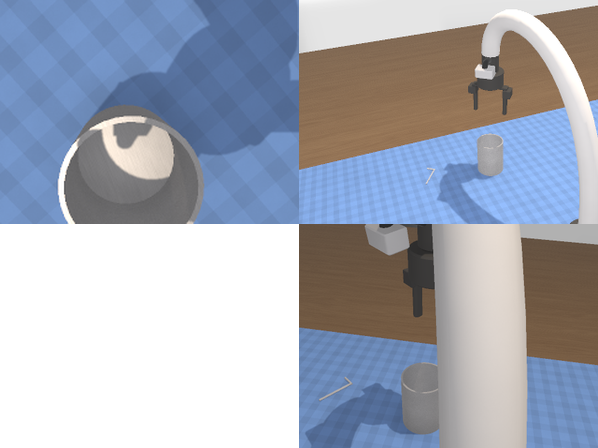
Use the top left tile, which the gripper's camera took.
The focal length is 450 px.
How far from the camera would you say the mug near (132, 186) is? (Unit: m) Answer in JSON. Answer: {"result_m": 0.332}
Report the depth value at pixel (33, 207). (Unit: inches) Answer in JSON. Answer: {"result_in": 13.0}
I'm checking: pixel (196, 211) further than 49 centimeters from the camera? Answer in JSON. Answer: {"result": false}
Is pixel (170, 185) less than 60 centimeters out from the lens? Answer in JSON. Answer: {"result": true}
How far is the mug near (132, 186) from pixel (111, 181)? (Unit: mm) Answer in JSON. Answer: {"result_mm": 16}
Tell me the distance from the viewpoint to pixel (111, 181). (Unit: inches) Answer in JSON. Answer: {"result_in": 13.0}
